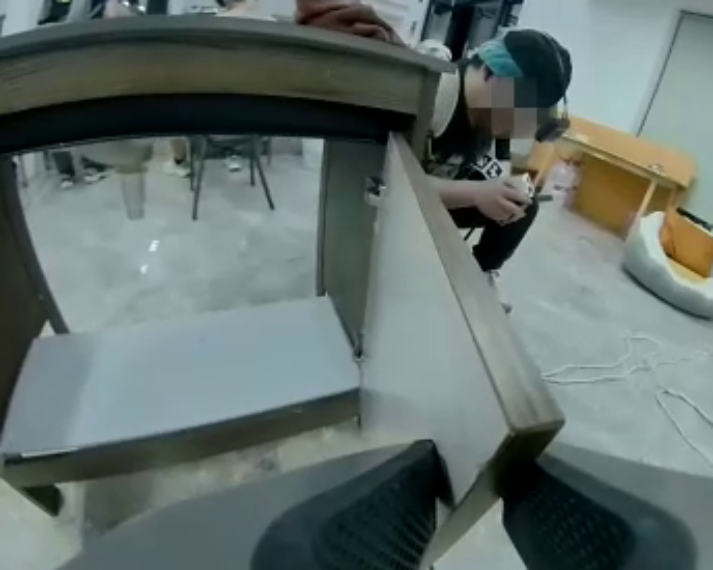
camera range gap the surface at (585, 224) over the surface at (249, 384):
178.1 cm
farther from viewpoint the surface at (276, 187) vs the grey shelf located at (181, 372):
The surface at (276, 187)
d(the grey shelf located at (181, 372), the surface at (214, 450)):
16.3 cm
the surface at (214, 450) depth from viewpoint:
59.3 cm
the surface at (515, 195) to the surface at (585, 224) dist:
251.6 cm
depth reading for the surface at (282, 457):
66.9 cm
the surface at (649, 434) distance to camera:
65.2 cm
